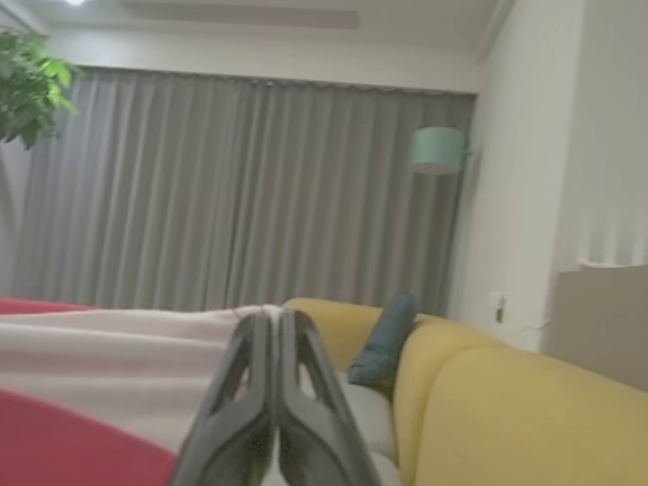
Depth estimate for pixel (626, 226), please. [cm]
159.7cm, roughly.

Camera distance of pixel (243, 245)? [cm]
I'd estimate 375.0cm.

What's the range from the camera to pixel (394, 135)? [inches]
Estimated at 147.4in.

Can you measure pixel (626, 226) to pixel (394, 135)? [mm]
Somewhere around 2274mm.

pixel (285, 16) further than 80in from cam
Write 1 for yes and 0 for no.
1

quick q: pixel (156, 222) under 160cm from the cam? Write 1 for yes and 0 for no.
0

